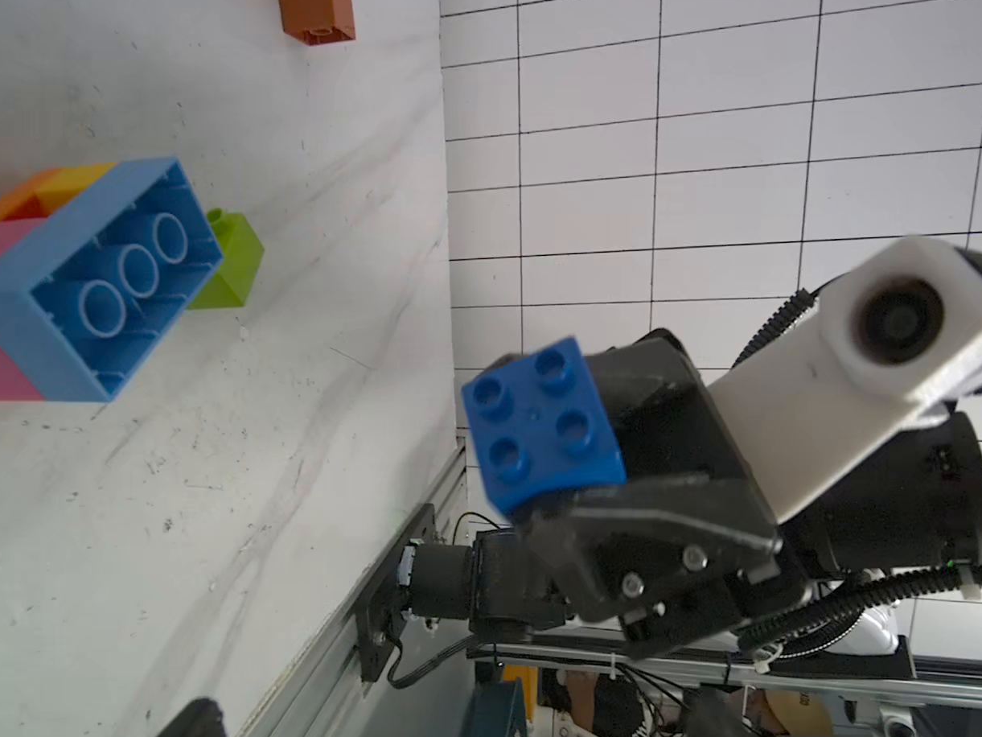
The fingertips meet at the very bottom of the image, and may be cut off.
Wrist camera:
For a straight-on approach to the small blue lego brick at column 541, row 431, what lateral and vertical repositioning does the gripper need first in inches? 0.8 in right, 1.1 in up
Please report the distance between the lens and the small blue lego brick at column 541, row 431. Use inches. 5.1 in
